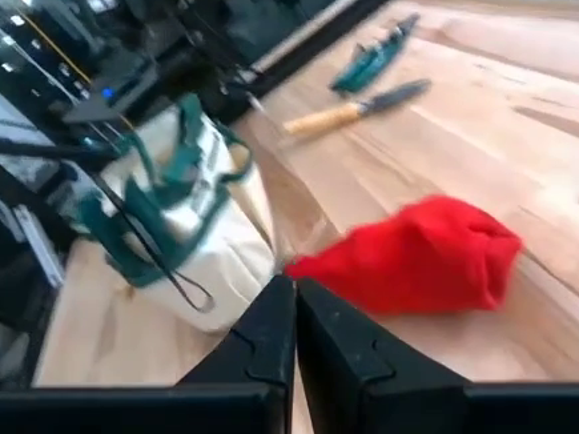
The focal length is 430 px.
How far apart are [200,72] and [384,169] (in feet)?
1.283

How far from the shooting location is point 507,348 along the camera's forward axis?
247mm

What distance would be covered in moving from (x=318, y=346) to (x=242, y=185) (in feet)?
0.916

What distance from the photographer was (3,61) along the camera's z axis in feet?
10.350

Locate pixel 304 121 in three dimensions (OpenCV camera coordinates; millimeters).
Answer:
(17, -115, 526)

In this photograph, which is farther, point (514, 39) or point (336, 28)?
point (336, 28)

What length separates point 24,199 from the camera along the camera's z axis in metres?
0.700

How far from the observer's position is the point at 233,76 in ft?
2.429

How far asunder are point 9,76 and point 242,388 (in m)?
4.003

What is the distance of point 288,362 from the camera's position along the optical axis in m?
0.064

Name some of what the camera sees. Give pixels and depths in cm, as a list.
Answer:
- glove (418,256): 25.0 cm
- bag (179,217): 30.2 cm

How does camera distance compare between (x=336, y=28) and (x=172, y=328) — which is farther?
(x=336, y=28)

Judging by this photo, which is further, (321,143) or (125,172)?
(321,143)

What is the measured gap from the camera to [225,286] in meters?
0.324

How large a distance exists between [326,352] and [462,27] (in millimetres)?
546

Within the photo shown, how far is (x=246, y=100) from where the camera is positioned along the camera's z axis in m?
0.716

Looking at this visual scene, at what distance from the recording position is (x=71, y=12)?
323.5 centimetres

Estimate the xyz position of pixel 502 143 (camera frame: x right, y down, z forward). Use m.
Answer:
(0.170, -0.059, 0.357)
